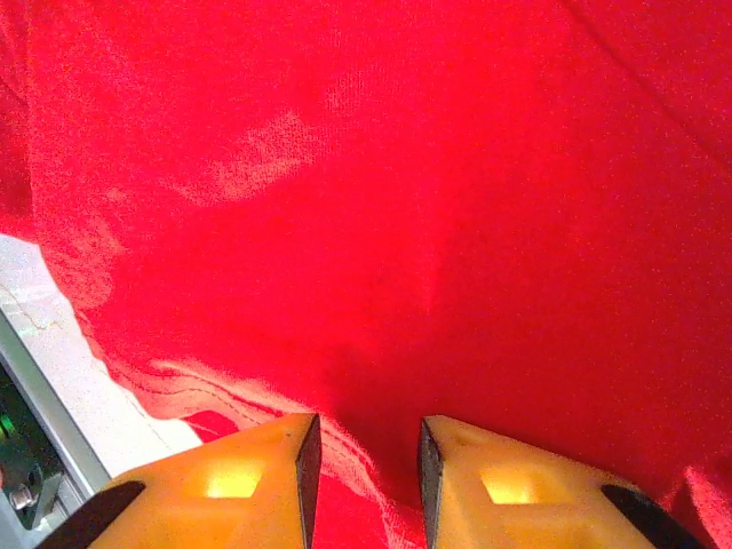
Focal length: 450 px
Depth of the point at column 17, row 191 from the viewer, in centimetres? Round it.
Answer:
16 cm
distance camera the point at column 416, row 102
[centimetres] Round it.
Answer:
8 cm
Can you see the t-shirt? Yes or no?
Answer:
Yes
